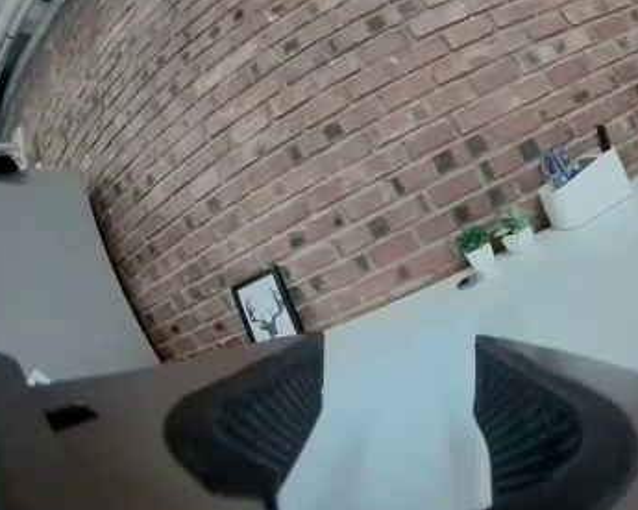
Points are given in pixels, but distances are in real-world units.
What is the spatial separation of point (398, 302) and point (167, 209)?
0.689m

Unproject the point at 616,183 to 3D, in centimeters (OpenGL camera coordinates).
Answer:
(54.5, 11.0, -32.0)

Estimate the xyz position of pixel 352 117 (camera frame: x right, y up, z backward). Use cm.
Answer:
(6.3, 30.0, -56.3)

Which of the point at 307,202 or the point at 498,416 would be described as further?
the point at 307,202

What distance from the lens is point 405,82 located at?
502 mm

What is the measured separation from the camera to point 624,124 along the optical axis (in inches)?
13.46

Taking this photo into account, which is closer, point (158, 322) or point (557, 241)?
point (557, 241)

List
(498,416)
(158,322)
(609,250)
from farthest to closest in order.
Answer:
(158,322), (609,250), (498,416)

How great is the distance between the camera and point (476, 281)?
0.470 meters

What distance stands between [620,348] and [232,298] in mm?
809

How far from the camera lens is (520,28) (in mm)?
376

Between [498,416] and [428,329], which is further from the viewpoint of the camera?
[428,329]

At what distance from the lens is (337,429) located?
343mm

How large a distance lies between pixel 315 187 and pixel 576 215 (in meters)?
0.553

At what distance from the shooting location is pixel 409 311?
536 mm

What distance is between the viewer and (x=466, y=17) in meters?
0.413

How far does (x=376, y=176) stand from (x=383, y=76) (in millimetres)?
225

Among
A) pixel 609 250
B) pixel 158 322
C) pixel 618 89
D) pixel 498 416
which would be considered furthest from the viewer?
pixel 158 322

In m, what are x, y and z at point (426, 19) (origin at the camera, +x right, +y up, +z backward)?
(0.211, 0.517, -0.446)

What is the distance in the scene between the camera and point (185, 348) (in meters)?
0.924

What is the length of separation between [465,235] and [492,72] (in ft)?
1.197

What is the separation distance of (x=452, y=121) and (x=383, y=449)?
1.891 ft

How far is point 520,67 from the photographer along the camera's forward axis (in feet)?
1.326
